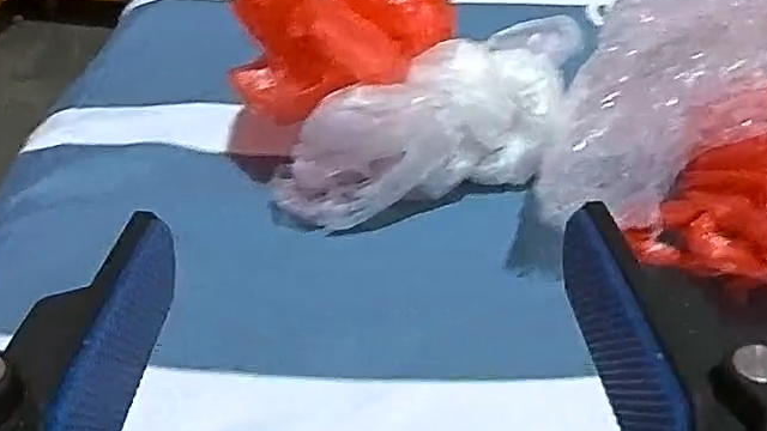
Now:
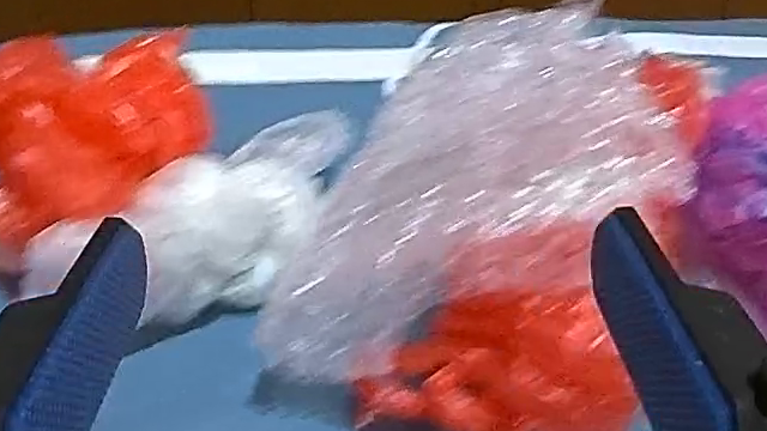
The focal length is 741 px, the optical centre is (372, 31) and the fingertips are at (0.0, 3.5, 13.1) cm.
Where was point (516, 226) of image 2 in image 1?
out of view
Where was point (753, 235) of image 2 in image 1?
out of view
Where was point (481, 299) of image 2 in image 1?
[735, 153]
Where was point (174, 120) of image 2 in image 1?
[427, 13]
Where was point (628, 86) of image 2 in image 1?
out of view
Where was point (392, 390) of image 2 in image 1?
[656, 239]
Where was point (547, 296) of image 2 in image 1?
out of view
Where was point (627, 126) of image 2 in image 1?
out of view
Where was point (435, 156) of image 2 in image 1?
[682, 38]
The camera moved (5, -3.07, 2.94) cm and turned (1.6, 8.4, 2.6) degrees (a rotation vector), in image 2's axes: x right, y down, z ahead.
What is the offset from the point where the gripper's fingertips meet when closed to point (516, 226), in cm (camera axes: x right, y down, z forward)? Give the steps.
In image 1: out of view, so can't triangulate
Depth ≈ 17.8 cm
Right of the camera ≈ 3.6 cm
Down from the camera ≈ 4.9 cm
Offset = (right, down, depth) - fingertips = (3.6, 4.9, 17.8) - (0.0, 3.5, 13.1) = (3.6, 1.4, 4.7) cm
If I closed now, would that point be between the fingertips? no
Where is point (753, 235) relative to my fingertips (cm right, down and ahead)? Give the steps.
In image 1: out of view, so can't triangulate
Depth ≈ 21.2 cm
Right of the camera ≈ 12.4 cm
Down from the camera ≈ 6.6 cm
Offset = (right, down, depth) - fingertips = (12.4, 6.6, 21.2) - (0.0, 3.5, 13.1) = (12.4, 3.1, 8.1) cm
If I closed now, would that point be between the fingertips? no
